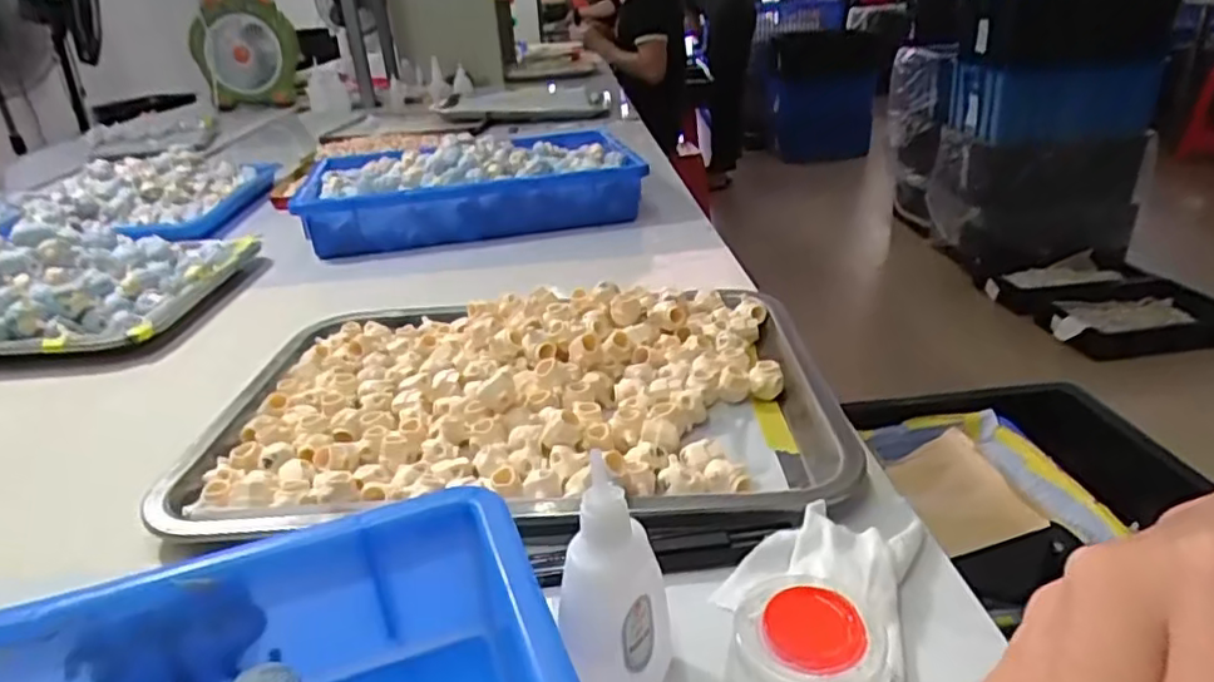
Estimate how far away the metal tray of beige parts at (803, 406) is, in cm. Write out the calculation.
Endpoints: (140, 500), (868, 460)
Actual size ≈ 44.1 cm
Apparent size = √((868 − 140)² + (500 − 460)²) = 729 px
Focal length ≈ 750 px
Distance = focal length × actual size / apparent size = 750 × 44.1 / 729 = 45.4 cm
